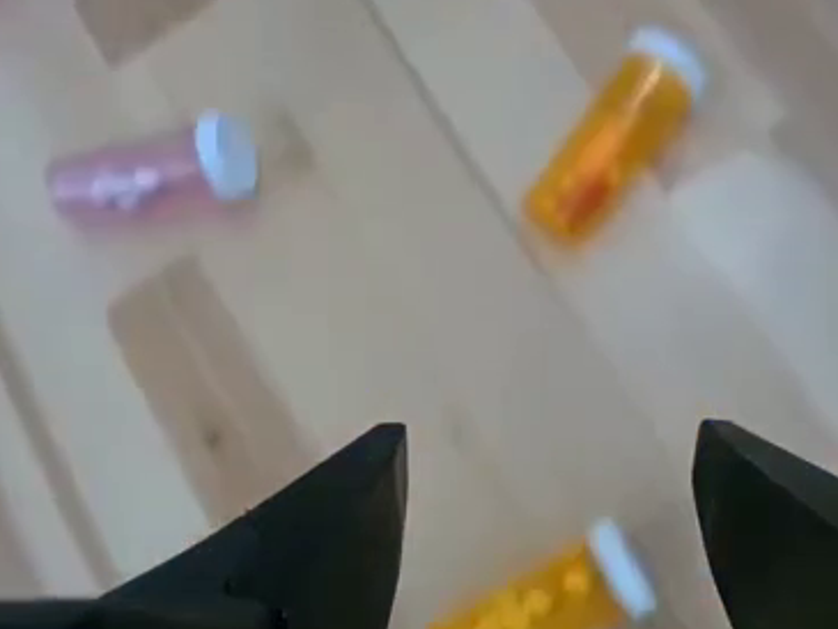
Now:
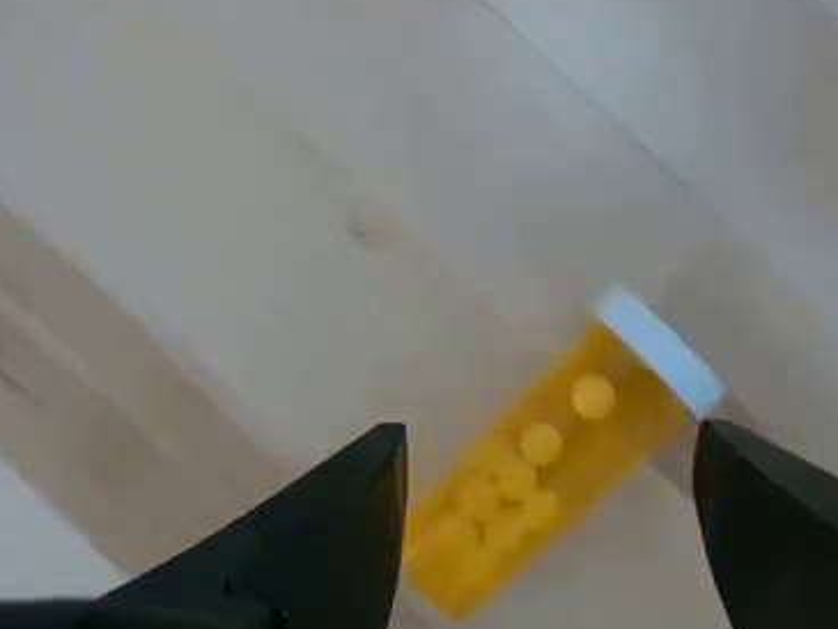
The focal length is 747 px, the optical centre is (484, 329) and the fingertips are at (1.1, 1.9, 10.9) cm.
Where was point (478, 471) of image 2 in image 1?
[493, 608]
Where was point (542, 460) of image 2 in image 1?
[535, 612]
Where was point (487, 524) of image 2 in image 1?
out of view
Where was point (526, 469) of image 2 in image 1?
[524, 615]
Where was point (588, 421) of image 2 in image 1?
[570, 595]
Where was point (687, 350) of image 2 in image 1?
[637, 572]
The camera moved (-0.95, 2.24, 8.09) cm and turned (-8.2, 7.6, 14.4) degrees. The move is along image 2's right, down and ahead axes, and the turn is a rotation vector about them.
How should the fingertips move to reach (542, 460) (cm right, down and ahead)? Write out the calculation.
Same point in image 1: (535, 612)
Lens distortion: small
Without the rotation = (535, 612) rotated by (8.2, -7.6, -14.4) degrees = (489, 487)
Disparity in x = 489 - 542 = -53 px
Pixels from centre = 489 - 484 = 5 px
Depth = (focal length × move right - pixels from centre × move ahead) / disparity = (747 × (-0.95) - 5 × 8.09) / (-53) = (-709.65 - 40.45) / (-53) = -750.1 / (-53) = 14.2 cm
Right of the camera = (x - centre x) × depth / focal length = (542 - 484) × 14.2 / 747 = 1.1 cm
Down from the camera = (y - centre y) × depth / focal length = (460 - 329) × 14.2 / 747 = 2.5 cm
Offset = (right, down, depth) - fingertips = (1.1, 2.5, 14.2) - (1.1, 1.9, 10.9) = (0.0, 0.6, 3.3) cm
Between the fingers? no
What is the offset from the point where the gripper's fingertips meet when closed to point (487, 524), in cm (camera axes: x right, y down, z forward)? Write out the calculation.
Same point in image 1: out of view, so can't triangulate
Estimated depth ≈ 13.5 cm
Right of the camera = (x - centre x) × depth / focal length = (487 - 484) × 13.5 / 747 = 0.1 cm
Down from the camera = (y - centre y) × depth / focal length = (524 - 329) × 13.5 / 747 = 3.5 cm
Offset = (right, down, depth) - fingertips = (0.1, 3.5, 13.5) - (1.1, 1.9, 10.9) = (-1.0, 1.6, 2.6) cm
Between the fingers? no
